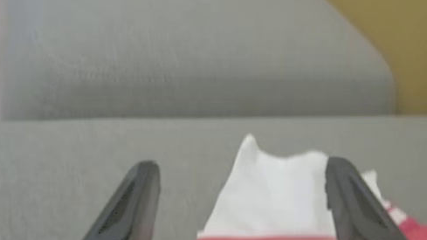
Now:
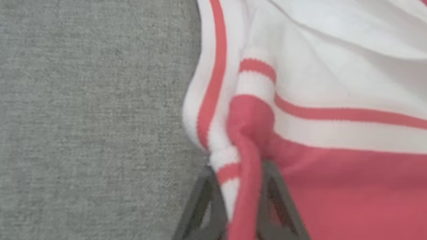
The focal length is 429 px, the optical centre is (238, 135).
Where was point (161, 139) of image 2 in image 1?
out of view
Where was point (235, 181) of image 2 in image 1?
out of view
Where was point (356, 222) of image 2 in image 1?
out of view
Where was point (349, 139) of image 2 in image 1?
out of view
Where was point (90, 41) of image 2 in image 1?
out of view
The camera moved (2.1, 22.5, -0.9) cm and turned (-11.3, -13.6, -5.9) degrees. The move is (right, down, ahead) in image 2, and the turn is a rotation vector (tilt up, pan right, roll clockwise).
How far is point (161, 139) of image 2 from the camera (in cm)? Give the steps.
Match in image 1: out of view, so can't triangulate
Depth by eye ≈ 13.5 cm
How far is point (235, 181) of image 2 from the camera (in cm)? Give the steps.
Match in image 1: out of view, so can't triangulate
Depth by eye ≈ 9.1 cm
